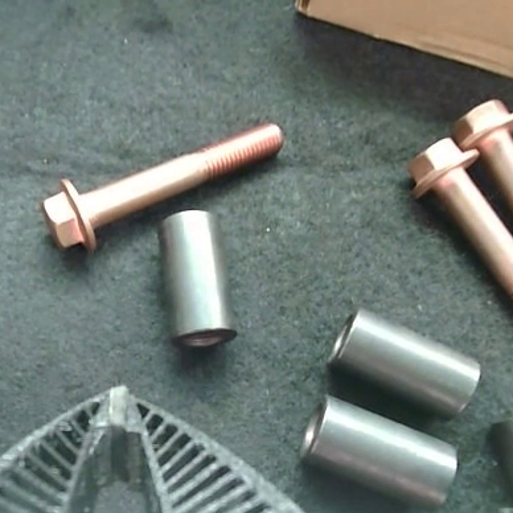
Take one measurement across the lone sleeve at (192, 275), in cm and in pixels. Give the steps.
Real size ≈ 3.5 cm
Edge pixels: (181, 211), (205, 345)
Size in the image = √((205 - 181)² + (345 - 211)²) = 136 px
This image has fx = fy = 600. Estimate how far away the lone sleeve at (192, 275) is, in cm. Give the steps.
Distance = focal length · real size / size in the image = 600 · 3.5 / 136 = 15.4 cm
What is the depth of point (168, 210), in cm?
16.5
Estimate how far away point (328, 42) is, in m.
0.18
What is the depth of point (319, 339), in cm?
16.0
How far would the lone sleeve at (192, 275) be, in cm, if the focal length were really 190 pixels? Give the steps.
Distance = focal length · real size / size in the image = 190 · 3.5 / 136 = 4.9 cm
